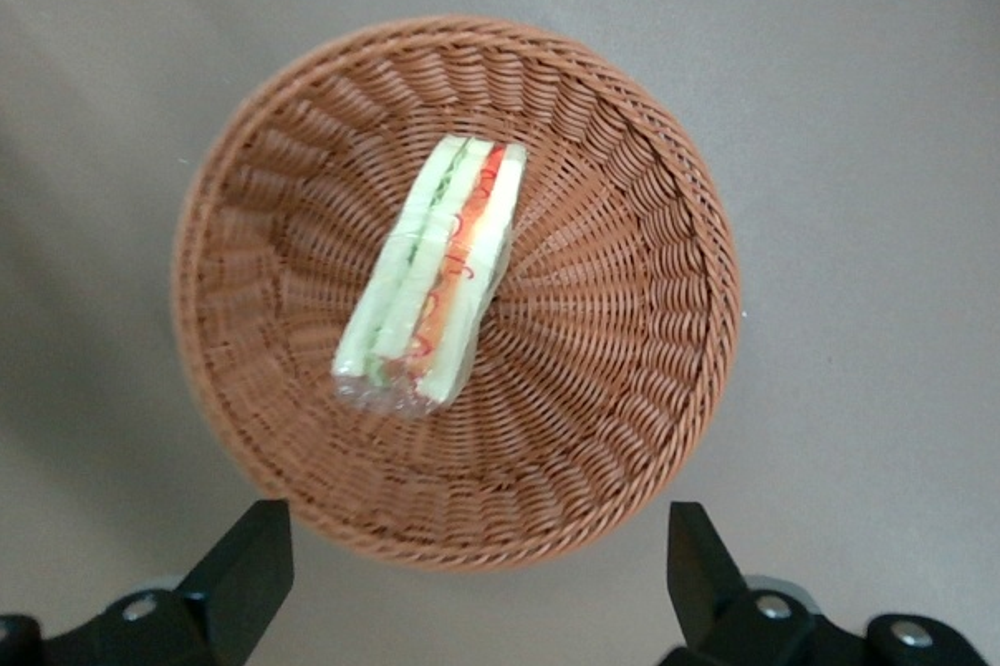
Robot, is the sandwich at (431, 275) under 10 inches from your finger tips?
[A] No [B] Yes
B

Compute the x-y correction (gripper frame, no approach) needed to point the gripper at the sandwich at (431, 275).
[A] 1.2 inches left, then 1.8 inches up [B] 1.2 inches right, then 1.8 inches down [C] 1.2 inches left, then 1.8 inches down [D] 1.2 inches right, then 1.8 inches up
A

